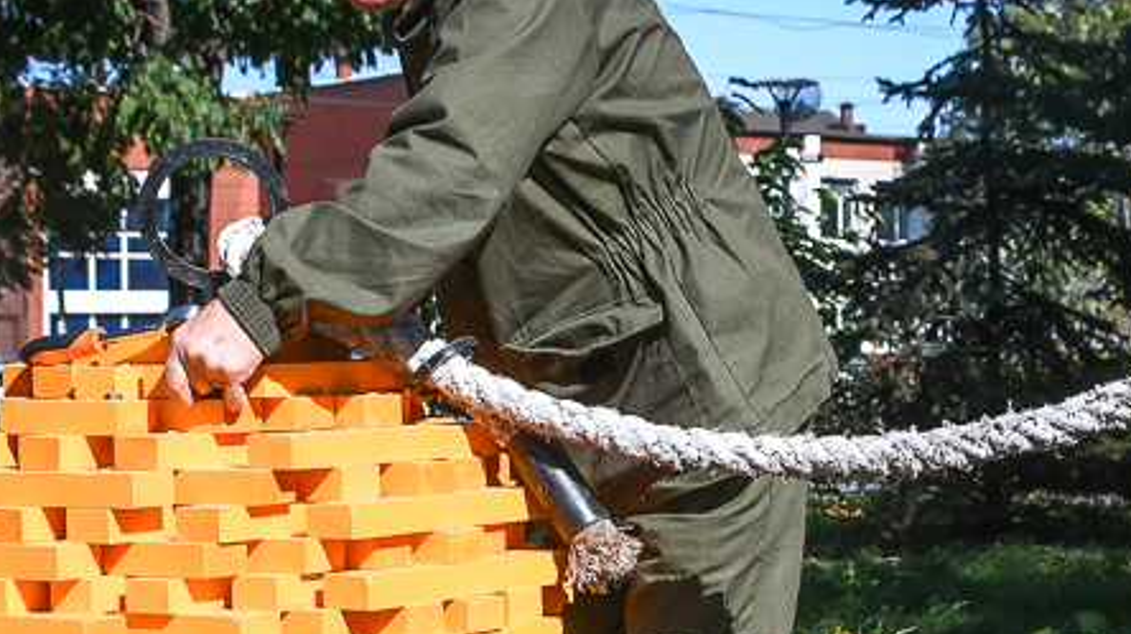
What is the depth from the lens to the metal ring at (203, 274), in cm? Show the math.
Edges: (253, 147), (157, 265)
True size across the view ≈ 24.0 cm
Apparent size = √((253 − 157)² + (265 − 147)²) = 152 px
Focal length ≈ 2040 px
Depth = focal length × true size ÷ apparent size = 2040 × 24.0 ÷ 152 = 322.1 cm
